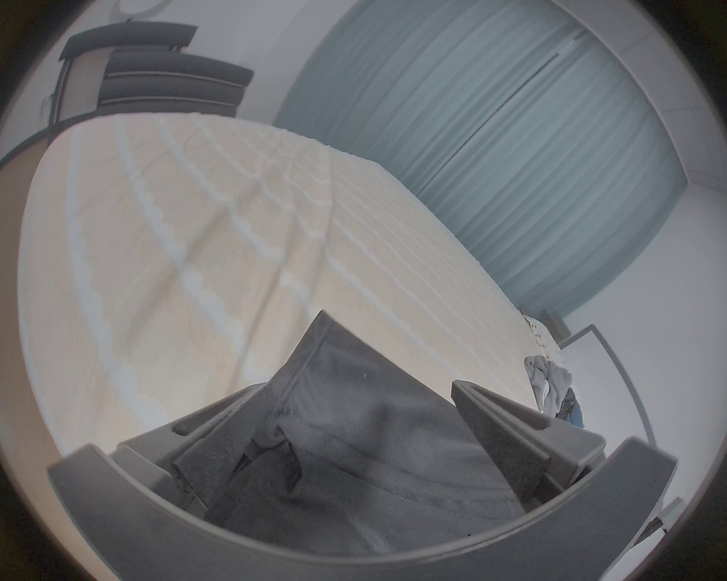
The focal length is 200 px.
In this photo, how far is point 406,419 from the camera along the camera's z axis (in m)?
0.160

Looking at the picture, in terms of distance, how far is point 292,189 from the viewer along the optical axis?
287 millimetres

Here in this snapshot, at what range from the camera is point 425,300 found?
0.328m

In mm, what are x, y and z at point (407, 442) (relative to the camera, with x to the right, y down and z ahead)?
(40, 134, 145)

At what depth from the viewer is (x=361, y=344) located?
18.7 cm

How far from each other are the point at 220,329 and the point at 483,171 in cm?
156.9

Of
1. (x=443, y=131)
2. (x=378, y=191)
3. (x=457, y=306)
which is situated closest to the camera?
(x=457, y=306)

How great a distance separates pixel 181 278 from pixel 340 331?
141 millimetres

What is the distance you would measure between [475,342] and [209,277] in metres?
0.434

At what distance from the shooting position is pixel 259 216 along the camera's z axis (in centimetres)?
20.4

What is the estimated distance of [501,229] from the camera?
47.82 inches

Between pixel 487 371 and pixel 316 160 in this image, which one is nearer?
pixel 487 371

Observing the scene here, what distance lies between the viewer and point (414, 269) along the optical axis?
376mm

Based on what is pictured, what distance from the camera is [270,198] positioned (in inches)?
9.34

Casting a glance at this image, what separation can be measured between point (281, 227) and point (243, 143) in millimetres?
259

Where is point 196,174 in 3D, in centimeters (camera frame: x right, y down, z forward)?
(-20.9, -14.7, 17.7)

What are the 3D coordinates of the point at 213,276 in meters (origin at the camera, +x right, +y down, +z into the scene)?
(-0.120, -0.012, 0.135)

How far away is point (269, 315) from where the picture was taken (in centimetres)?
14.9

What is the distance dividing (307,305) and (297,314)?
1.6 cm

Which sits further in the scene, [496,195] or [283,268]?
[496,195]

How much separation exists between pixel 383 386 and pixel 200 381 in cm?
14.6

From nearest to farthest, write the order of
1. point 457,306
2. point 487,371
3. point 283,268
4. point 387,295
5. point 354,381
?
1. point 354,381
2. point 283,268
3. point 387,295
4. point 487,371
5. point 457,306

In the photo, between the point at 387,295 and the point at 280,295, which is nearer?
the point at 280,295
